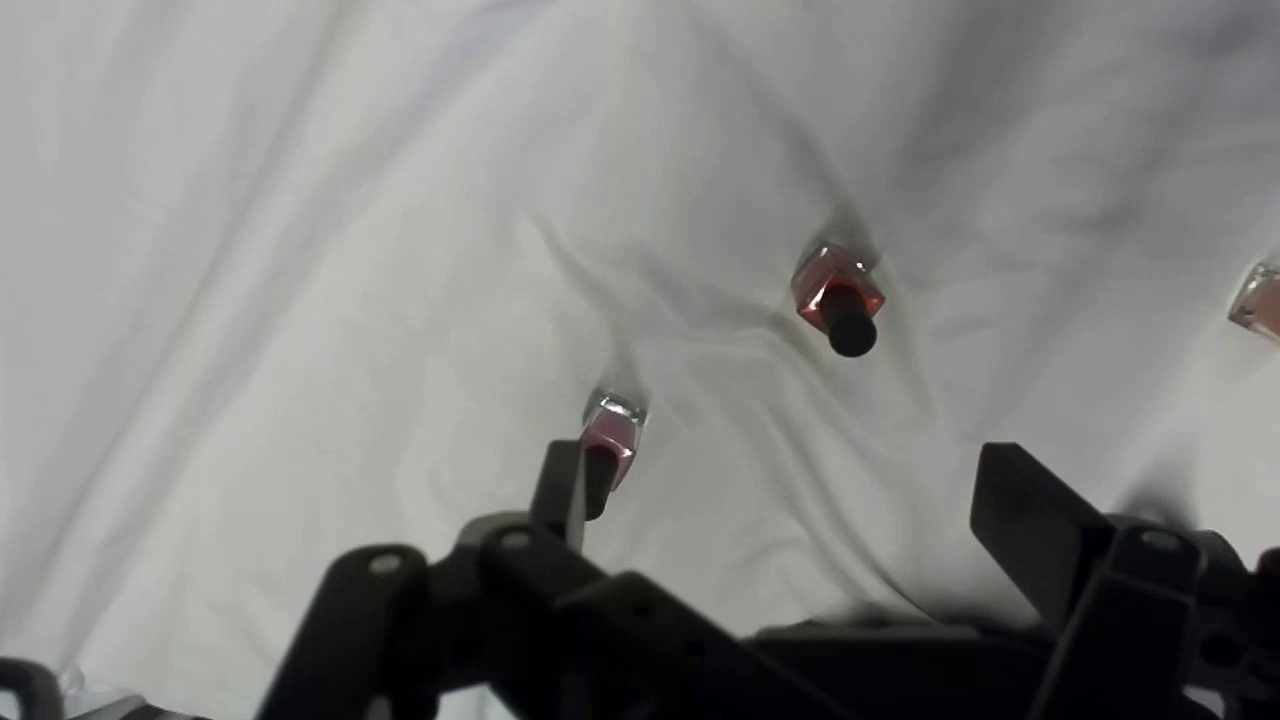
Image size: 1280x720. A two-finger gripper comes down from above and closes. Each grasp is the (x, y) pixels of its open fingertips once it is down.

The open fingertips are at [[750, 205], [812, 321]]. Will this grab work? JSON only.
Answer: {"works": false, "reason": "finger_hits_object"}

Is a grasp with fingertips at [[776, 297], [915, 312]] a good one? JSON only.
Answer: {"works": true}

